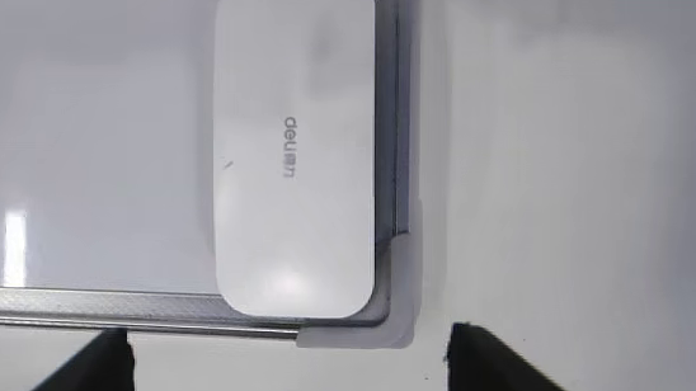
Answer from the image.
Quick check: fingertips to the eraser near (294, 144), along the approach axis, how far?
13.0 centimeters
If I wanted my jaws lined up with the eraser near (294, 144), how far would I slide sideways?
0.6 centimeters to the right
